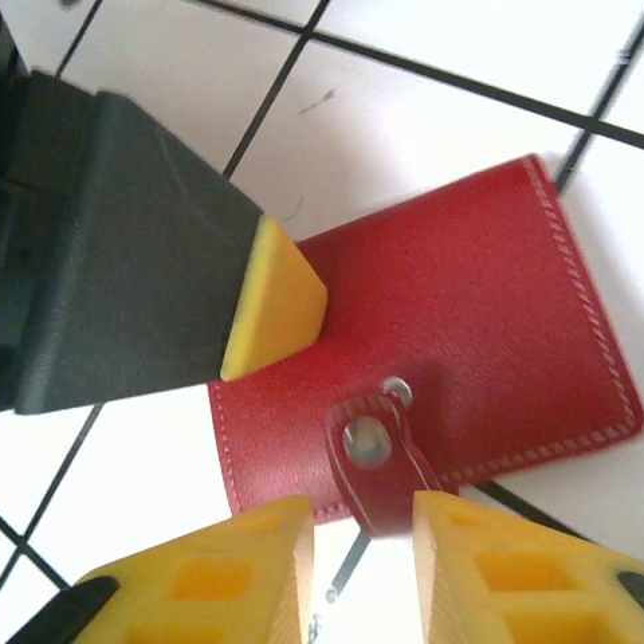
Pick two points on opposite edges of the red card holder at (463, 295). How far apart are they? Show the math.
Real span ≈ 10.2 cm
Opposite edges: (217, 439), (593, 288)
Span in pixels = √((593 - 217)² + (439 - 288)²) = 405 px
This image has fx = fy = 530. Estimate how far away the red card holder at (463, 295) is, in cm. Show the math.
Distance = focal length × real span / span in pixels = 530 × 10.2 / 405 = 13.3 cm
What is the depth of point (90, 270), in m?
0.090
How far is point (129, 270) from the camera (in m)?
0.094
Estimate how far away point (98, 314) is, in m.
0.092
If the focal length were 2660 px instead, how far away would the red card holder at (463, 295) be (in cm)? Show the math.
Distance = focal length × real span / span in pixels = 2660 × 10.2 / 405 = 67.0 cm
